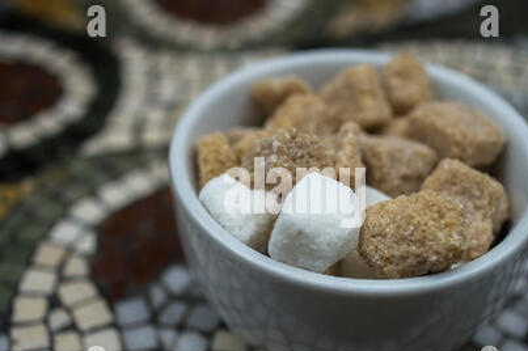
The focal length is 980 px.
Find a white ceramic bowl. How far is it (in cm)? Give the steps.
Pixel: (350, 304)
Opposite edges: (180, 223), (520, 270)
Apparent span = √((520 − 180)² + (270 − 223)²) = 343 px
Actual span ≈ 8.1 cm
Depth = focal length × actual span ÷ apparent span = 980 × 8.1 ÷ 343 = 23.1 cm
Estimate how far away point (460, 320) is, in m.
0.230
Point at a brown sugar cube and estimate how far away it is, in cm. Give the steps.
Pixel: (413, 235)
Opposite edges: (358, 245), (464, 225)
Apparent span = √((464 − 358)² + (245 − 225)²) = 108 px
Actual span ≈ 2.4 cm
Depth = focal length × actual span ÷ apparent span = 980 × 2.4 ÷ 108 = 21.8 cm
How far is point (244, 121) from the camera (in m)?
0.280
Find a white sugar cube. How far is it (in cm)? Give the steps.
Pixel: (316, 224)
Opposite edges: (288, 263), (343, 185)
Apparent span = √((343 − 288)² + (263 − 185)²) = 95 px
Actual span ≈ 2.1 cm
Depth = focal length × actual span ÷ apparent span = 980 × 2.1 ÷ 95 = 21.7 cm
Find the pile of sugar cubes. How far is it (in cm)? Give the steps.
Pixel: (358, 174)
Opposite edges: (195, 166), (499, 182)
Apparent span = √((499 − 195)² + (182 − 166)²) = 304 px
Actual span ≈ 7.3 cm
Depth = focal length × actual span ÷ apparent span = 980 × 7.3 ÷ 304 = 23.5 cm
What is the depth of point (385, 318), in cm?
22.2
